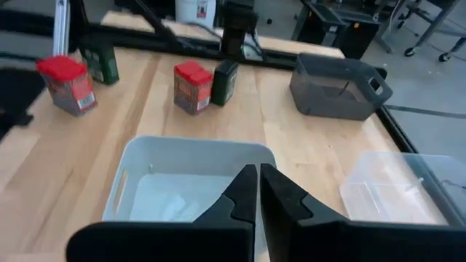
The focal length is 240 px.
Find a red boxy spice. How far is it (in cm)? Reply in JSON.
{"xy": [193, 77], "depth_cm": 41.0}
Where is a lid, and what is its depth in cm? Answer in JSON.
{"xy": [59, 66], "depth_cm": 36.3}
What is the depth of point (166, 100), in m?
0.47
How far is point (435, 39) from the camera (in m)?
3.43
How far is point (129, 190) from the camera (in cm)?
30.4
